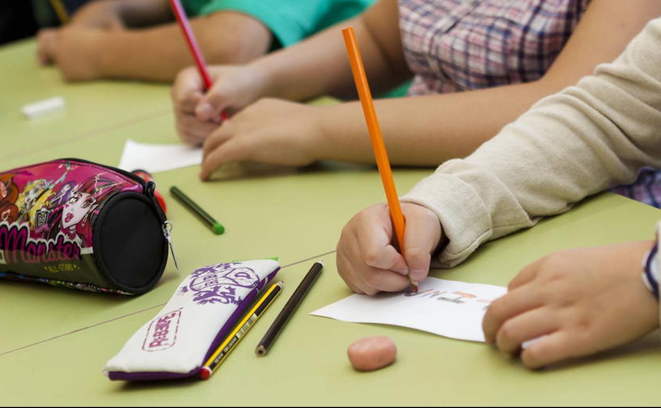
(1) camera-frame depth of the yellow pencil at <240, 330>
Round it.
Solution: 72 cm
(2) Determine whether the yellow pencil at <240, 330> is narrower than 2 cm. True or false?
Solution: True
